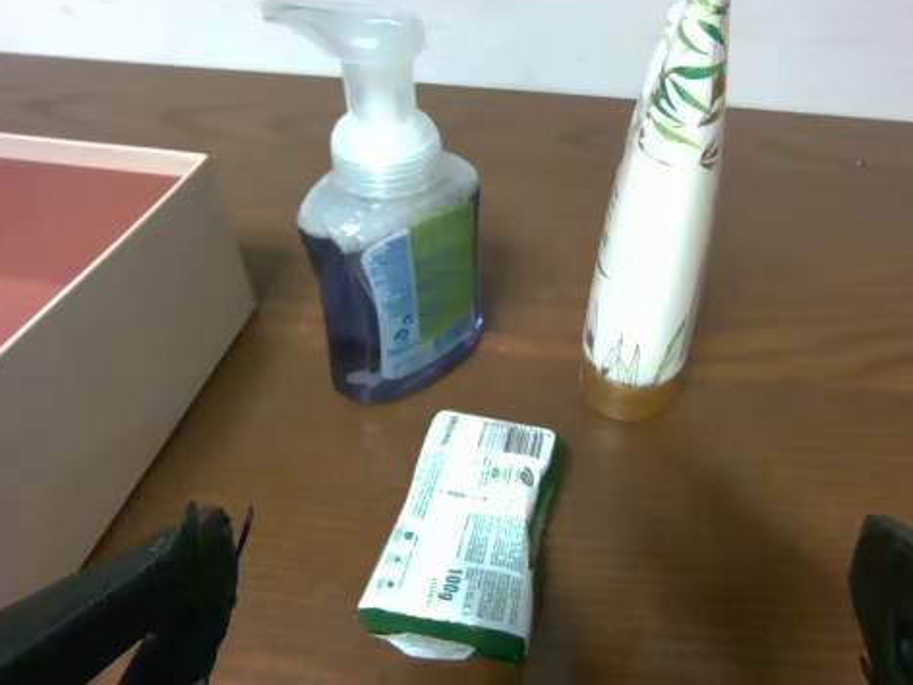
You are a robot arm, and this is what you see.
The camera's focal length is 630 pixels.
How far is it, along the gripper's heading, from the fingertips to the soap packet @ (443, 606)? Answer: Approx. 73 millimeters.
In image terms, is the soap packet @ (443, 606) left of the end effector? Answer yes or no. Answer: Yes
Which one, up or down in the camera frame, makes the tool point straight at the soap packet @ (443, 606)? Answer: Move the hand down.
